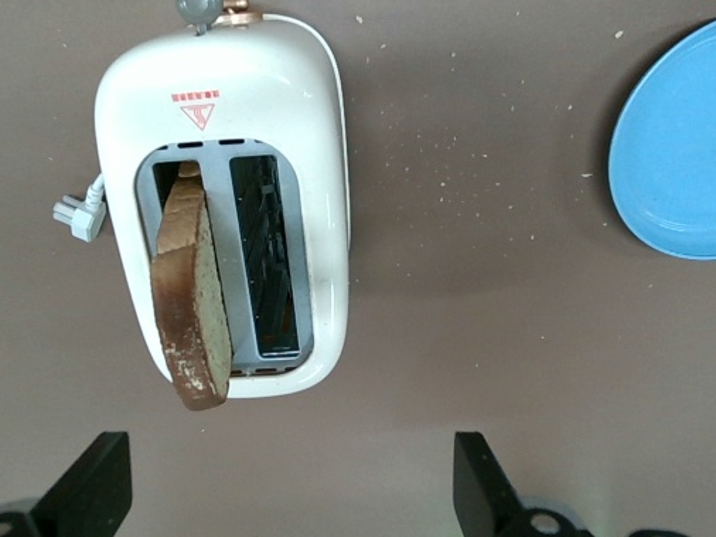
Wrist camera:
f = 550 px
Query: left/right + up/down from the gripper's centerline to the blue plate at pixel [694, 148]
1. left 30.6 cm and up 10.9 cm
2. right 30.6 cm and up 10.9 cm
3. left 30.6 cm and down 10.9 cm
4. right 30.6 cm and down 10.9 cm
Result: 2.
Query: Determine if the end effector, advanced 20 cm along its pointing direction, would still be short of the blue plate at pixel [694, 148].
1. No
2. Yes
Result: 2.
